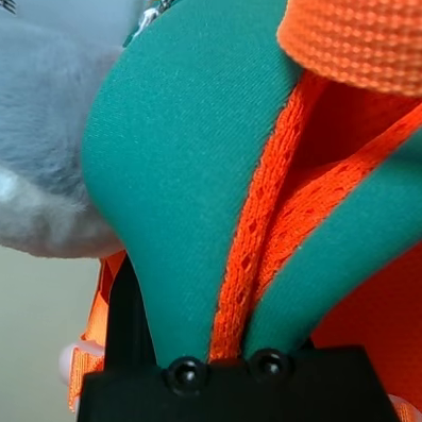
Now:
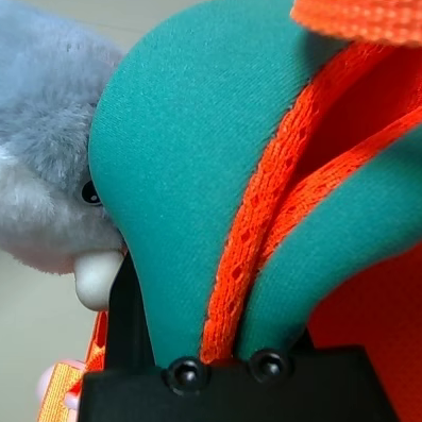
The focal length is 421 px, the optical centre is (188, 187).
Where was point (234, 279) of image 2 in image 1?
moved
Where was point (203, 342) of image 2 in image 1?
moved
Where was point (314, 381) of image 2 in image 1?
on the gripper
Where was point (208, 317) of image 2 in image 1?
moved
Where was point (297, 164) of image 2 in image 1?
on the gripper
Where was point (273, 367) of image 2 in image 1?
on the gripper
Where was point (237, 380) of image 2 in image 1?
on the gripper
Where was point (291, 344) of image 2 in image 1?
on the gripper
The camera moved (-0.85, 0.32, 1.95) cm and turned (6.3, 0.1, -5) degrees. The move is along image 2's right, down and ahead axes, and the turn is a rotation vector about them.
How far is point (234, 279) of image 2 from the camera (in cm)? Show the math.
Match in image 1: it moved, so can't triangulate
Depth by eye ≈ 6.5 cm
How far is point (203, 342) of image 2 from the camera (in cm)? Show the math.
Match in image 1: it moved, so can't triangulate
Depth by eye ≈ 6.9 cm
